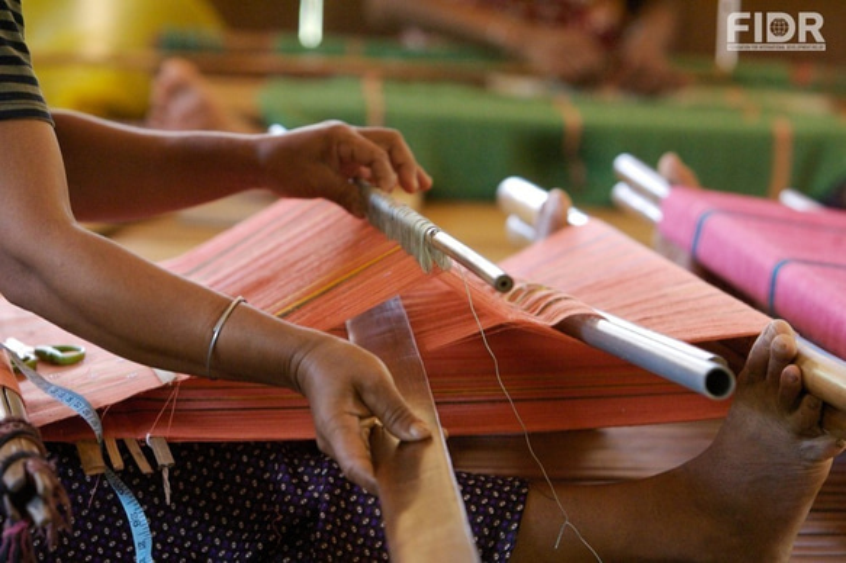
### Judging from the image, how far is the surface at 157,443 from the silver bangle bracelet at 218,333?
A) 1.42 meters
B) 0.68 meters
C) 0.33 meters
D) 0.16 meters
D

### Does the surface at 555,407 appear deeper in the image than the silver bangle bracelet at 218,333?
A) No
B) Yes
B

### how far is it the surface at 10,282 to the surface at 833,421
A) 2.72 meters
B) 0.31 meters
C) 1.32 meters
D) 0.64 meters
D

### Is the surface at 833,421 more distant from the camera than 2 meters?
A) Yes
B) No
B

